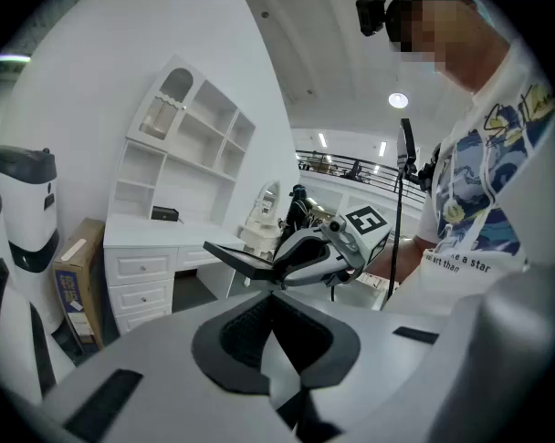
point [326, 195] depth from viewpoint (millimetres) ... 3774
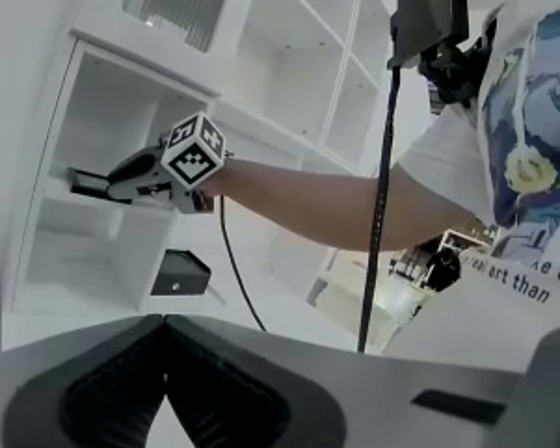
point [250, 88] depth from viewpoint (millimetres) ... 804
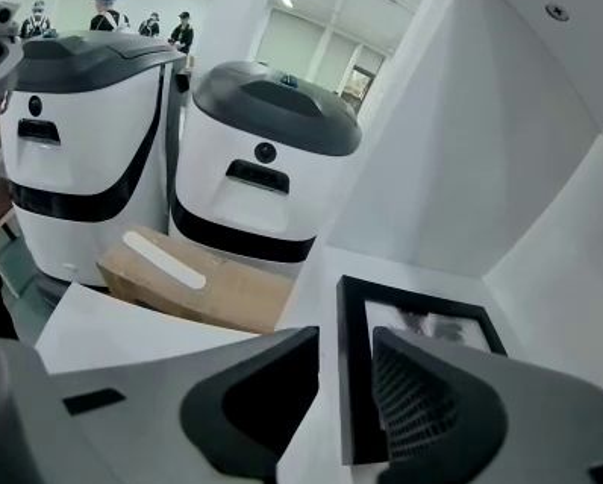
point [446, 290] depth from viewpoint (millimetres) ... 208
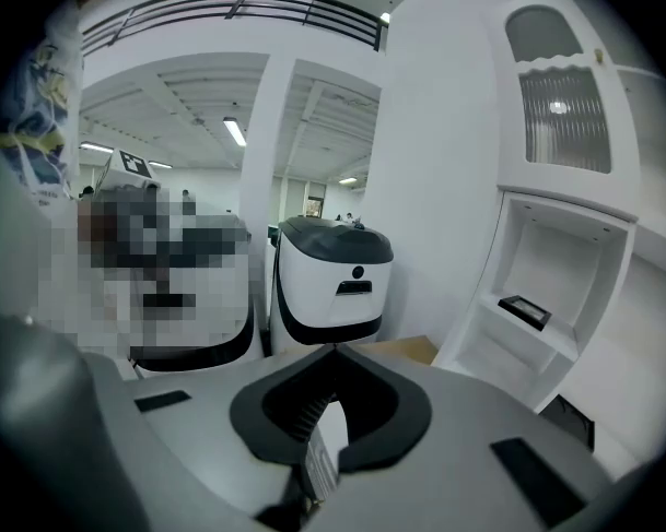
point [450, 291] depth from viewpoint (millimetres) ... 607
